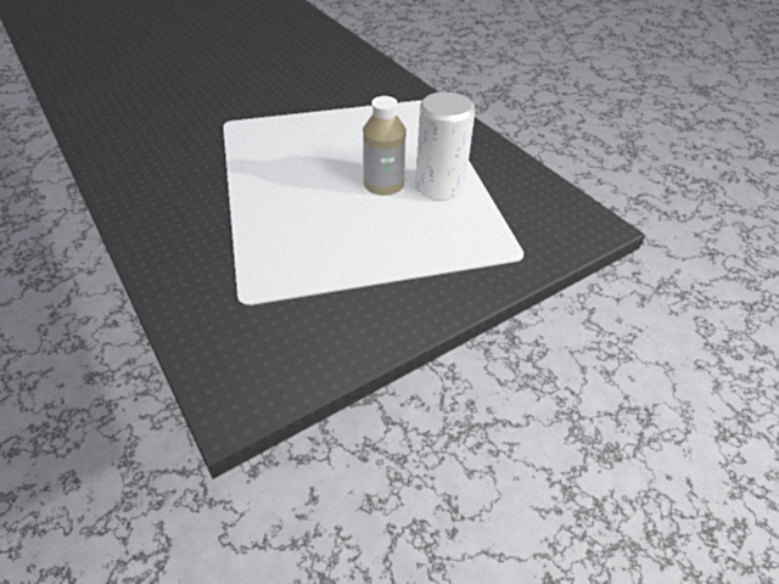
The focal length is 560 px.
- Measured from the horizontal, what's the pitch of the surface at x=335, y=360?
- 0 deg
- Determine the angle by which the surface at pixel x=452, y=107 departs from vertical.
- 90 deg
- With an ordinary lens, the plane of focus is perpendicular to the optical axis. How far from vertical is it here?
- 47 deg
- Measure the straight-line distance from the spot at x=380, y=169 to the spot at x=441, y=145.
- 9 centimeters
